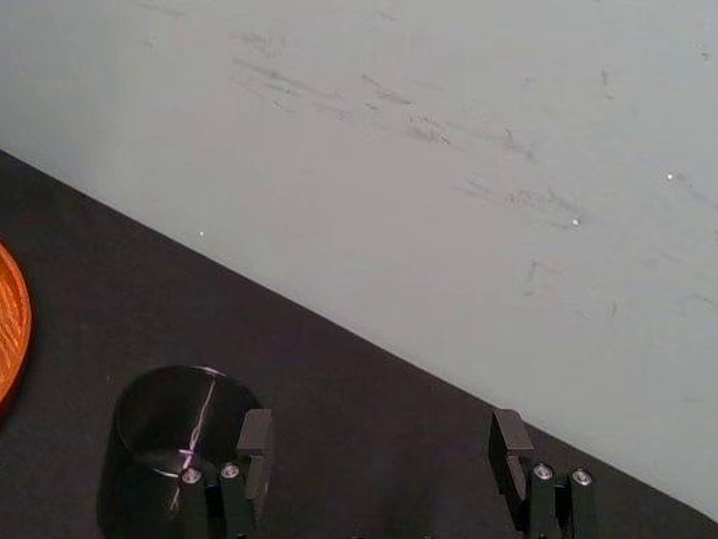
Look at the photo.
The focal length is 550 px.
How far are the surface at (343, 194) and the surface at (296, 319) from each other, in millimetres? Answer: 103
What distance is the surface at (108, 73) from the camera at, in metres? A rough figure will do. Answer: 0.43
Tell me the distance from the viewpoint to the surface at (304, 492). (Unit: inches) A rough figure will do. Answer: 11
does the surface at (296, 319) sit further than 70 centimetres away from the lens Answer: no
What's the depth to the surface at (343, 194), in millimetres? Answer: 408
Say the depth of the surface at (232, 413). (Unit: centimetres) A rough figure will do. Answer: 27
